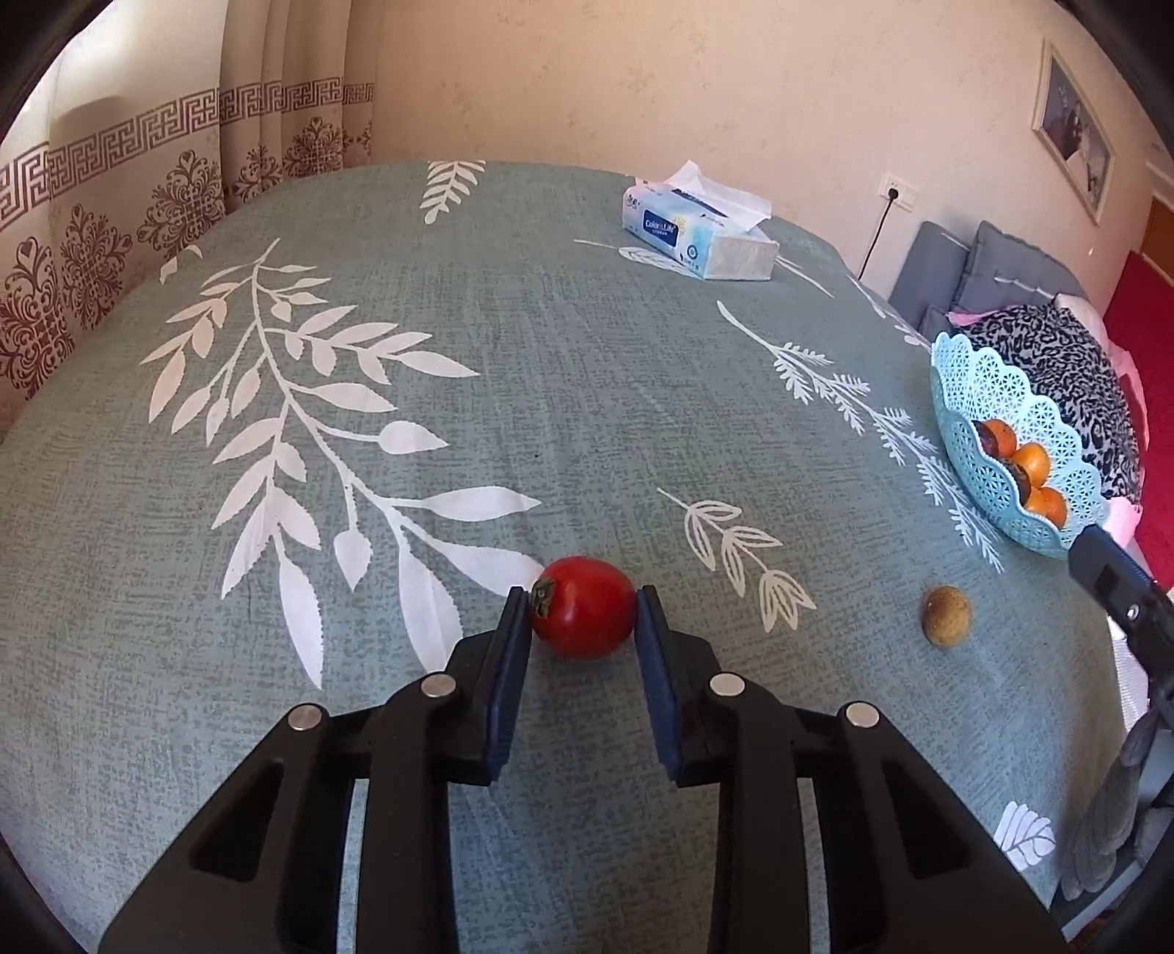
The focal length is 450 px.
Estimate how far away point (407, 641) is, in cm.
12.2
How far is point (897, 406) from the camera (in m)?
0.278
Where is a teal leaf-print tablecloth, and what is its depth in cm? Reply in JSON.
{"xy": [514, 353], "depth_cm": 22.5}
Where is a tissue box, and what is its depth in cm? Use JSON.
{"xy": [698, 232], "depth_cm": 31.2}
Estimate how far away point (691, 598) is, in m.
0.150
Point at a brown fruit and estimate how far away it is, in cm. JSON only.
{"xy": [947, 615], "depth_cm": 14.0}
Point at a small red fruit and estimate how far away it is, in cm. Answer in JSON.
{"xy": [584, 617], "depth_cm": 10.8}
